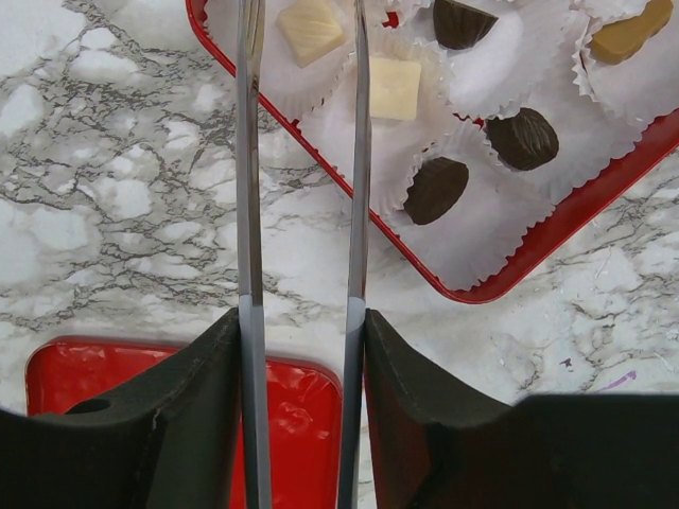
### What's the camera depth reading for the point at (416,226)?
24.0 cm

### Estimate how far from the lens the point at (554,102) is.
22.0 cm

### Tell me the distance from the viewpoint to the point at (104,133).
23.9 cm

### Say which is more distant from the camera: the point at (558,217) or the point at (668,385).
The point at (668,385)

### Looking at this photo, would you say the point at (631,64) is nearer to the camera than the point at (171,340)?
Yep

